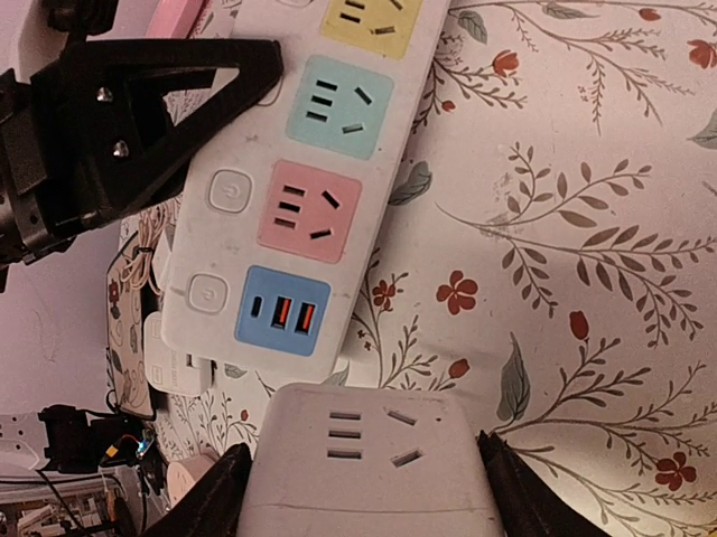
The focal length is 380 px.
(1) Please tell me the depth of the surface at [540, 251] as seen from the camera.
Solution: 121mm
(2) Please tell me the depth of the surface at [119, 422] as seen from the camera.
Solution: 412mm
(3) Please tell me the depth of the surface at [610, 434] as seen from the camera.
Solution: 99mm
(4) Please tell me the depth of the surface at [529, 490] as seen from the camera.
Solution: 64mm
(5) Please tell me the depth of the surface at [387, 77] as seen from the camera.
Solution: 131mm
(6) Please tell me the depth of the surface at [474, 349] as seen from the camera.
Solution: 136mm
